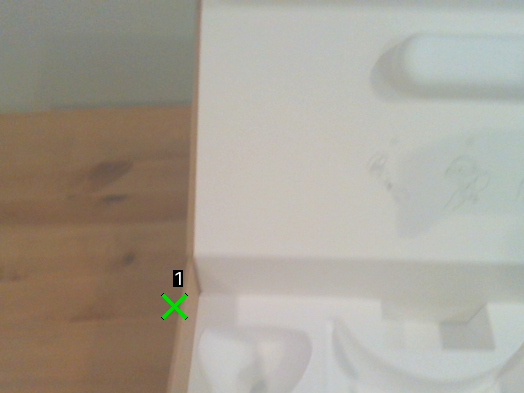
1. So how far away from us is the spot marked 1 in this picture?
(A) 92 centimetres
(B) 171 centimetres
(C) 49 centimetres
(C) 49 centimetres
